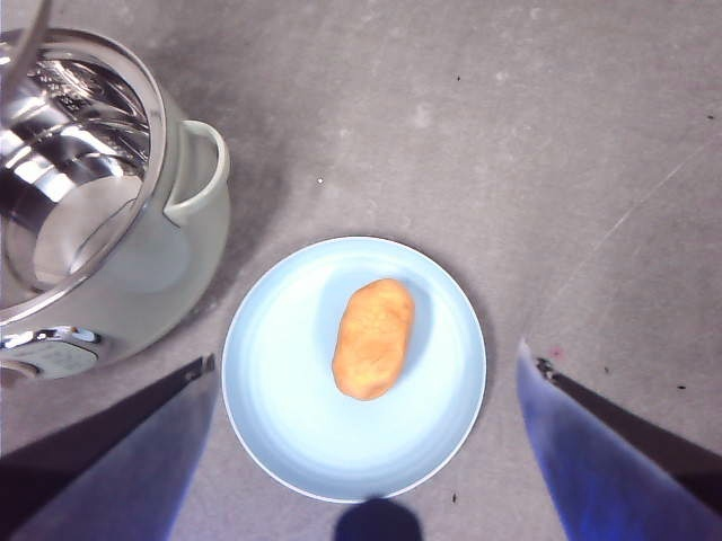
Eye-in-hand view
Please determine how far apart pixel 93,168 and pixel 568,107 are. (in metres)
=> 0.439 m
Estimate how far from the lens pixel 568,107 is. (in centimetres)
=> 47.1 cm
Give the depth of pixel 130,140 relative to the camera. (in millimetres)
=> 444 mm
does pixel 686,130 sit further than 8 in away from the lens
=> yes
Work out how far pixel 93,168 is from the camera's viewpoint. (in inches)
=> 18.4 in
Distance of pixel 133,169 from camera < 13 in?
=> no
